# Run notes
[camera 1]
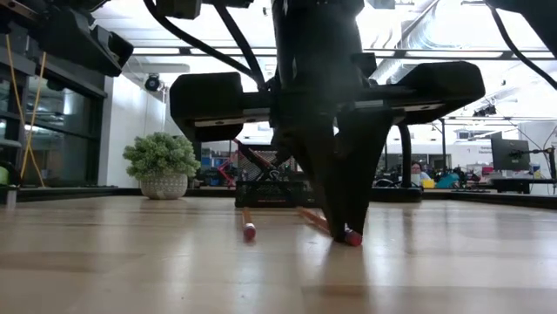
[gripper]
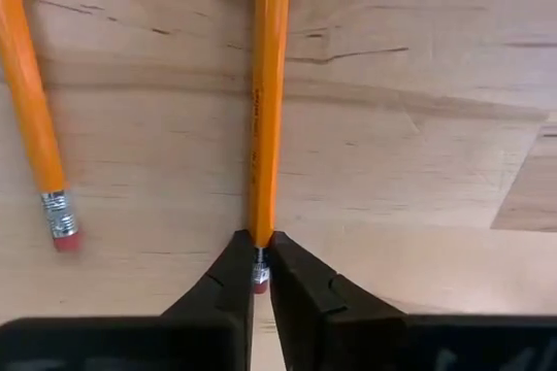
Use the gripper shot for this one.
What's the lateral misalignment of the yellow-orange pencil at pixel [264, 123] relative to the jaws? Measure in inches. 0.1in left
